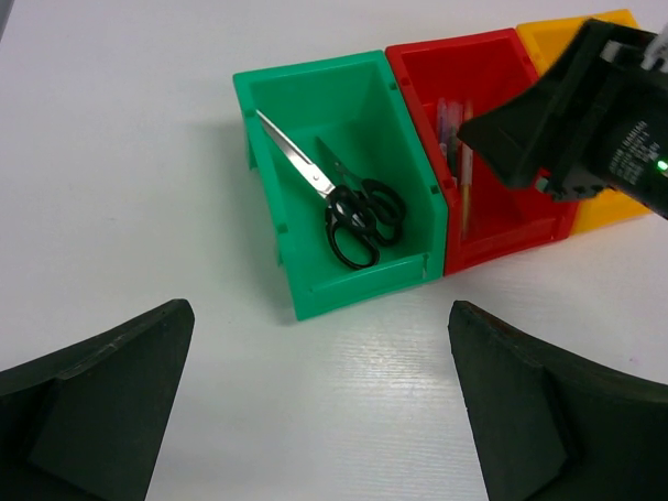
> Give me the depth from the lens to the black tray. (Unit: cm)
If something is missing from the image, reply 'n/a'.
n/a
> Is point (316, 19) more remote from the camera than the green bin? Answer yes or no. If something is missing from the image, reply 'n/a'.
yes
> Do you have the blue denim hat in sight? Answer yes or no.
no
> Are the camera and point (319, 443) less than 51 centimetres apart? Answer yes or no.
yes
